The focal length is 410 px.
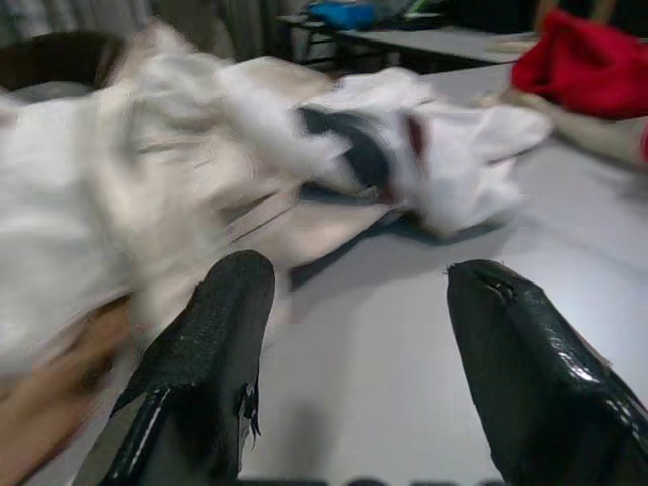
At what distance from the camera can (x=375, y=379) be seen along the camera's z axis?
0.20 m

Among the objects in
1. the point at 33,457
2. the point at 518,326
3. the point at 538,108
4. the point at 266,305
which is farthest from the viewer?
the point at 538,108

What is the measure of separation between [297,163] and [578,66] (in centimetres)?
43.7

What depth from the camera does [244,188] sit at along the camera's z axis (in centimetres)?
23.1

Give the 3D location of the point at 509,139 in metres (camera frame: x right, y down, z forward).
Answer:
(0.175, -0.100, 0.388)

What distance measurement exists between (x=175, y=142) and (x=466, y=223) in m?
0.18

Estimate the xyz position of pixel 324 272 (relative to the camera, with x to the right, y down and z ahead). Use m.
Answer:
(-0.001, 0.019, 0.263)

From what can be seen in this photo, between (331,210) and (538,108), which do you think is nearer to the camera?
(331,210)

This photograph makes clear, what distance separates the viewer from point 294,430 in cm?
17.5

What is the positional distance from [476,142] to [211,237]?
0.833 feet

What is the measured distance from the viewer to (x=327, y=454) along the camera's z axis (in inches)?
6.54

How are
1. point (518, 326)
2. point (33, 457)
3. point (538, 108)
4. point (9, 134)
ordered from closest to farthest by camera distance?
point (518, 326), point (33, 457), point (9, 134), point (538, 108)

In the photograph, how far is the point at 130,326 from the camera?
18.1cm

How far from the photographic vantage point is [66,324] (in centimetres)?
16.8

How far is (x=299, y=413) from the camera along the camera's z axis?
181mm

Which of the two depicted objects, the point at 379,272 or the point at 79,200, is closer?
the point at 79,200

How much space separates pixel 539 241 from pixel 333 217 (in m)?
0.15

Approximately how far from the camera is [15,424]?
0.15 meters

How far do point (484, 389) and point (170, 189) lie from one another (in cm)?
16.5

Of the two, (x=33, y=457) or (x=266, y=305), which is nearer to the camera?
(x=266, y=305)

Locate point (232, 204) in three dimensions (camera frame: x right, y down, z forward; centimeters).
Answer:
(-5.0, -2.1, 21.8)

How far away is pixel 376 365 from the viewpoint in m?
0.20

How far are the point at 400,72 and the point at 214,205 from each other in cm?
27.2
